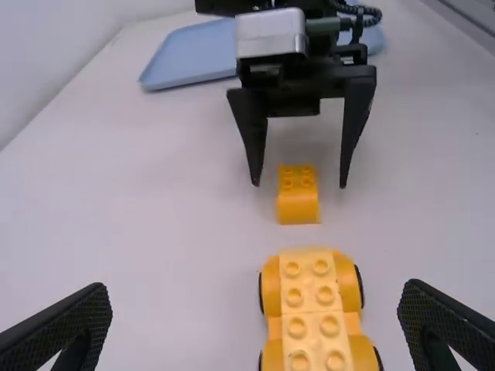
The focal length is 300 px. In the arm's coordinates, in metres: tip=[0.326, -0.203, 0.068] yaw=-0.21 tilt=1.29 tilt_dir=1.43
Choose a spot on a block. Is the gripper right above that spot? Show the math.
Block: pixel (298, 194)
Going straight down, the gripper lands at: (290, 365)
Offset right in the image ≈ 0.016 m
Offset up in the image ≈ 0.123 m
Image right, in the arm's axes = (cos(yaw), sin(yaw)) = (cos(-0.21), sin(-0.21)) = (0.978, -0.208)
Image up, in the arm's axes = (-sin(yaw), cos(yaw)) = (0.208, 0.978)
Move = offset right × image right + offset up × image up = 0.016 × (0.978, -0.208) + 0.123 × (0.208, 0.978) = (0.041, 0.117) m
Target = tip + move = (0.326, -0.203) + (0.041, 0.117) = (0.367, -0.086) m
Length of the move = √(0.041² + 0.117²) = 0.124 m
Lined up (within 0.02 m)? 0.124 ≥ 0.02, so no
